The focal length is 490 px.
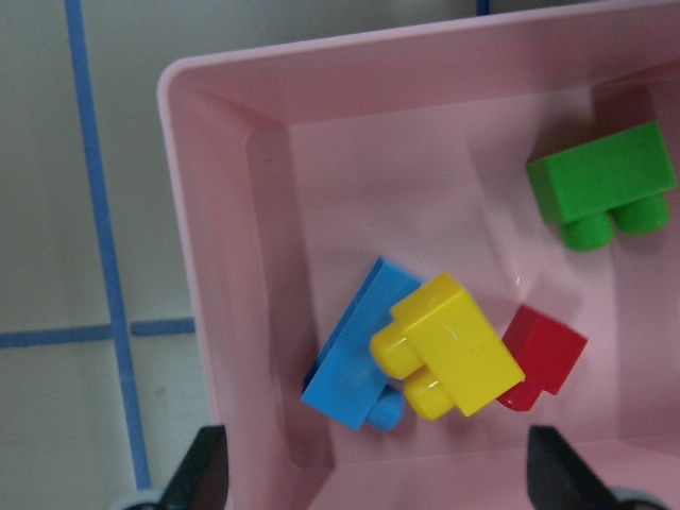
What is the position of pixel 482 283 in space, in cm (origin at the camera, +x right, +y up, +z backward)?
(8.6, -1.6, -30.4)

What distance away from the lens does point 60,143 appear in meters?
0.311

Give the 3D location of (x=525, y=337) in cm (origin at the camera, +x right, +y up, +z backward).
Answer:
(10.2, -4.5, -27.7)

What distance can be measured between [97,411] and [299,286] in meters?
0.160

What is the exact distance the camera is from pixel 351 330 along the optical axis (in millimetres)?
275

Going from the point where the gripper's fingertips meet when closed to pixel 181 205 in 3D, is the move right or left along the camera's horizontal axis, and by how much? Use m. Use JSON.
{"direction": "left", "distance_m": 0.080}

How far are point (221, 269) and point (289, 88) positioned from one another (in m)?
0.093

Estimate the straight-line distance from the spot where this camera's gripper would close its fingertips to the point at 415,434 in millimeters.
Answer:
168

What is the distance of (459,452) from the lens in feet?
1.033

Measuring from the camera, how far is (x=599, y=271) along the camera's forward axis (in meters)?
0.300

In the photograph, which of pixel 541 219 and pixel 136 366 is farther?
pixel 136 366

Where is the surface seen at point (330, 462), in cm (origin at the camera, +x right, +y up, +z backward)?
(-0.8, -13.3, -31.8)

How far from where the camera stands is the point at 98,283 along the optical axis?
318 millimetres

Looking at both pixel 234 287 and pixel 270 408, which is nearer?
pixel 234 287

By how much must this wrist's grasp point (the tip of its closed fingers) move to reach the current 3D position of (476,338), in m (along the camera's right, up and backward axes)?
(0.049, 0.020, -0.066)

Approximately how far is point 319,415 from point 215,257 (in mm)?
139

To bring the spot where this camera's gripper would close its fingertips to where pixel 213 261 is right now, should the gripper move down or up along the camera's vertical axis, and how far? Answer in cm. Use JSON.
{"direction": "up", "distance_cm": 5.5}

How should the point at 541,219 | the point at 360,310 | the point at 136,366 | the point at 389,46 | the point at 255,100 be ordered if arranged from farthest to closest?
the point at 136,366
the point at 541,219
the point at 360,310
the point at 255,100
the point at 389,46

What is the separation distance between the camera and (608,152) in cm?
26.3

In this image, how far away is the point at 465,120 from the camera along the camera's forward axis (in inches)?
11.64

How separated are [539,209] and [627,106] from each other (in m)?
0.079

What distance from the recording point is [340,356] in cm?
27.6

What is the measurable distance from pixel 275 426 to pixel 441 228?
0.509 feet

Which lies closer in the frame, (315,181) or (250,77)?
(250,77)

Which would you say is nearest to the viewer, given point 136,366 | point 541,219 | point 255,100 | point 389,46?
point 389,46

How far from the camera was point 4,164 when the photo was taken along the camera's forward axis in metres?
0.314

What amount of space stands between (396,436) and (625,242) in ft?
0.606
